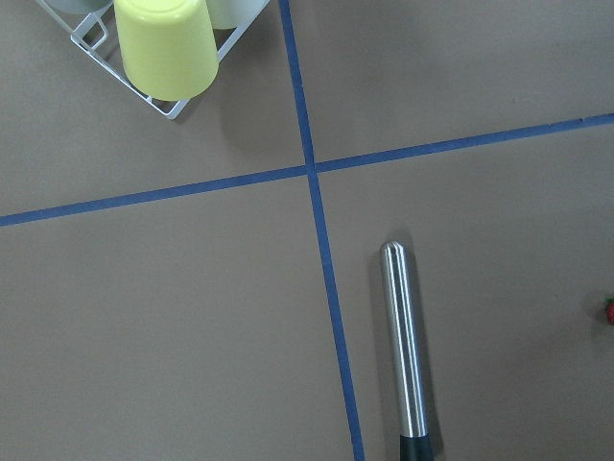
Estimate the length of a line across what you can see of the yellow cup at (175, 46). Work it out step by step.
True size ≈ 6.9 cm
Endpoints: (121, 53), (214, 42)
Size in pixels = √((214 - 121)² + (53 - 42)²) = 94 px
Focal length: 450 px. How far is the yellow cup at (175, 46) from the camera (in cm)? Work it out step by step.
Depth = focal length · true size / size in pixels = 450 · 6.9 / 94 = 33.0 cm
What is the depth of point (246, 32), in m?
0.45
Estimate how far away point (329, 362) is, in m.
0.42
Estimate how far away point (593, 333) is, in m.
0.41
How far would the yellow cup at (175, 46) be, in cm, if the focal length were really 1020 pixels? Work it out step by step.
Depth = focal length · true size / size in pixels = 1020 · 6.9 / 94 = 74.9 cm
